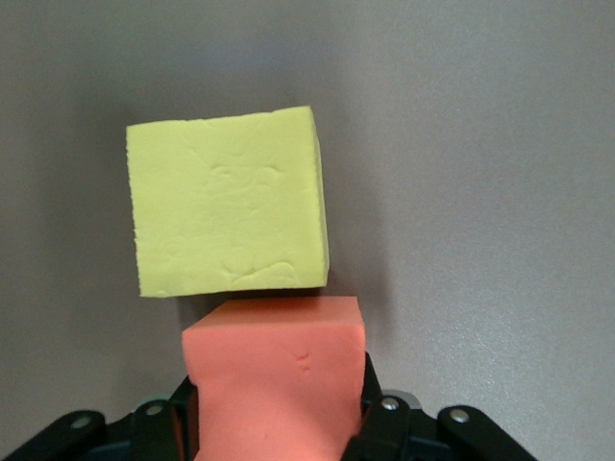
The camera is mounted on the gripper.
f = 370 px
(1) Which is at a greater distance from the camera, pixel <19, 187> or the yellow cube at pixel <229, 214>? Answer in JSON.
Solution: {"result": "pixel <19, 187>"}
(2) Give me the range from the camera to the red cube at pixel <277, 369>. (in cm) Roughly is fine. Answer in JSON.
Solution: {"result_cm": 12}
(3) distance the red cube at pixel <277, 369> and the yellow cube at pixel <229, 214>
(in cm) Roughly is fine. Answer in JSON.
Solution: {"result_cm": 5}
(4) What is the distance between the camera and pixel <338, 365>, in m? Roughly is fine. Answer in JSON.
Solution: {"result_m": 0.12}
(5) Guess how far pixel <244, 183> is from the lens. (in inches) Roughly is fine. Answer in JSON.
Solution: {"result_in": 5}
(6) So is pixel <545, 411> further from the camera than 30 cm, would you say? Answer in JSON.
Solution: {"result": false}
